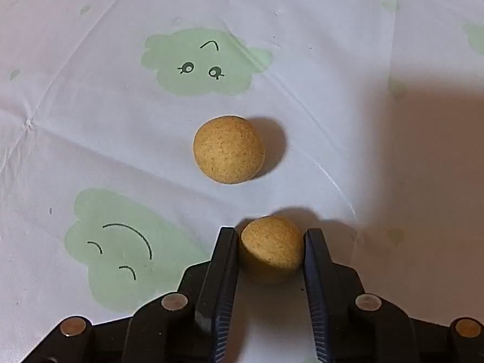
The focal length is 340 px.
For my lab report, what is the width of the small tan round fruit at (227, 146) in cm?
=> 2.5cm
